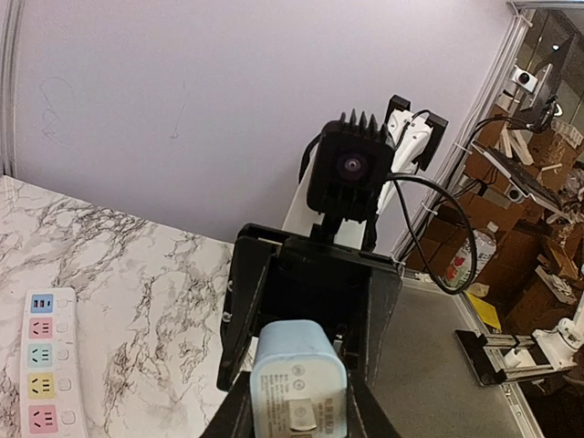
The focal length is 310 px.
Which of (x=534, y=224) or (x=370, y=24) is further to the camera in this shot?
(x=534, y=224)

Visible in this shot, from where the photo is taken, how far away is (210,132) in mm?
567

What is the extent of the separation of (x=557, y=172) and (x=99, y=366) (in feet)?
10.39

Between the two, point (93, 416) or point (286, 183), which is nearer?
point (93, 416)

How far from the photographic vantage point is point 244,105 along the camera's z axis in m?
0.55

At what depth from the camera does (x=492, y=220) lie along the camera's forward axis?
0.74m

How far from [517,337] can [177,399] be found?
0.84 meters

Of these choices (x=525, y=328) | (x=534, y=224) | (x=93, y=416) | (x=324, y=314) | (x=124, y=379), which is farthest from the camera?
(x=534, y=224)

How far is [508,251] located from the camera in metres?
2.35

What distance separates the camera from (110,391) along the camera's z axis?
0.29 m

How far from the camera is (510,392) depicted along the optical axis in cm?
51.4

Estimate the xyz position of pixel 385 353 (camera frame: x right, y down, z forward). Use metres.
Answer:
(0.163, 0.238, 0.524)

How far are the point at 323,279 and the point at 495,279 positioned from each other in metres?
3.04

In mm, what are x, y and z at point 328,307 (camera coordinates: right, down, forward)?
(19, 51, 186)

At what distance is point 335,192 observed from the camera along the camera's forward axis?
153 mm

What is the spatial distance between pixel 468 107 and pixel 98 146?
802mm

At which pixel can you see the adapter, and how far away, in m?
(298, 380), 0.076 m

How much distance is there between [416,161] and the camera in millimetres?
433
